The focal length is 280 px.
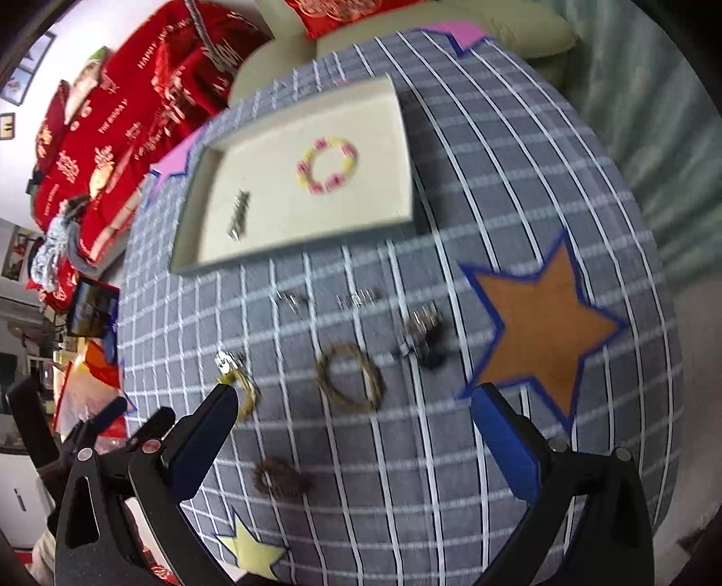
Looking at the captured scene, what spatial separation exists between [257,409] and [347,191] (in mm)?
226

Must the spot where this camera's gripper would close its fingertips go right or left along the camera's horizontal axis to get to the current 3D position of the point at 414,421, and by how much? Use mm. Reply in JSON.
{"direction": "right", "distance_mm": 44}

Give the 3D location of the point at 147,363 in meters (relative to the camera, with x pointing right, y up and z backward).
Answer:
(-0.309, -0.082, -0.327)

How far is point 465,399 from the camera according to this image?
0.606ft

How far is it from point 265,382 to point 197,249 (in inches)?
7.92

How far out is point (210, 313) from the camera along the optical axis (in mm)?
288

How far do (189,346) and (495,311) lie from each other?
326 millimetres

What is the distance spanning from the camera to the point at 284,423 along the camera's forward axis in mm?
231

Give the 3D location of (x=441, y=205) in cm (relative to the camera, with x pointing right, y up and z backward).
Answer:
(7.5, 8.8, -21.8)

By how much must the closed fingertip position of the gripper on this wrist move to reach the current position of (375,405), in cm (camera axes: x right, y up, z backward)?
(1.6, -3.9, -7.7)

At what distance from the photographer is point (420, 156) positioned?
0.765ft

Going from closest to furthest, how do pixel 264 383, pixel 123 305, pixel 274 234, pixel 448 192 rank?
pixel 448 192
pixel 264 383
pixel 274 234
pixel 123 305

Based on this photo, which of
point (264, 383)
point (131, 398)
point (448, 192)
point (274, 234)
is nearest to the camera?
point (448, 192)

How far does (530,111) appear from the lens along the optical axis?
7.88 inches

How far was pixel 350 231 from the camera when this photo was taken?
0.673 ft

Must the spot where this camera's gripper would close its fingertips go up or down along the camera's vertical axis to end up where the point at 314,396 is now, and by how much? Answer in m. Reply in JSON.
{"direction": "down", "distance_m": 0.038}

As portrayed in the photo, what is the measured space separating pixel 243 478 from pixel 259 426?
0.071m

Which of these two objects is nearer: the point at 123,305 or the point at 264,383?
the point at 264,383

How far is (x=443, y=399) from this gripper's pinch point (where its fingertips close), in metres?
0.094

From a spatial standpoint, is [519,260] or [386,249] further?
[386,249]

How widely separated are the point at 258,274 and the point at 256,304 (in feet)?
0.103

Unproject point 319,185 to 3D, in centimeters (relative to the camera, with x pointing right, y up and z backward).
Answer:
(-3.5, 12.3, -26.0)

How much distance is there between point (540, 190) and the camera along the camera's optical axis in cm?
18.9

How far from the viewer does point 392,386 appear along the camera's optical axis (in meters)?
0.205

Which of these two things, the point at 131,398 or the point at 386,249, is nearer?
the point at 386,249

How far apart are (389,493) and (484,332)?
14.9cm

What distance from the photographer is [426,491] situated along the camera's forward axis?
17.8 centimetres
